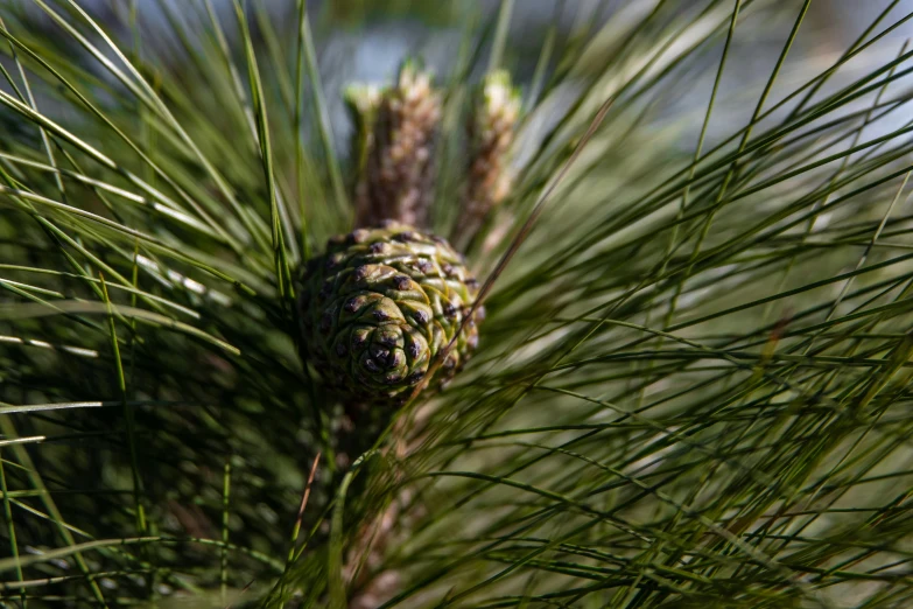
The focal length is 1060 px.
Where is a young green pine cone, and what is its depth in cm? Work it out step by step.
Location: (385, 313)
Edge pixels: (317, 371), (457, 254)
Apparent span = sqrt((457 - 317)**2 + (371 - 254)**2) = 182 px
Physical span ~ 3.6 cm
Distance = focal length * physical span / apparent span = 1060 * 3.6 / 182 = 21.0 cm
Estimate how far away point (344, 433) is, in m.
0.249
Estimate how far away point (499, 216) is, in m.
0.280
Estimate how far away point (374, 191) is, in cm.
28.0
